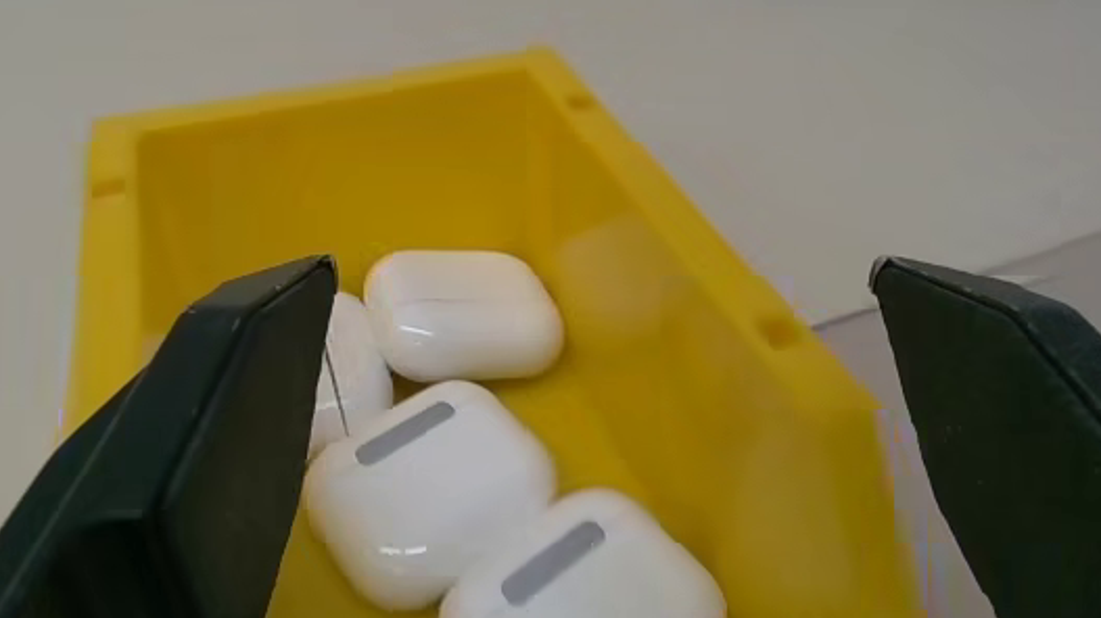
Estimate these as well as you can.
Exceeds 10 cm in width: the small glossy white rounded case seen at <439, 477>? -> No
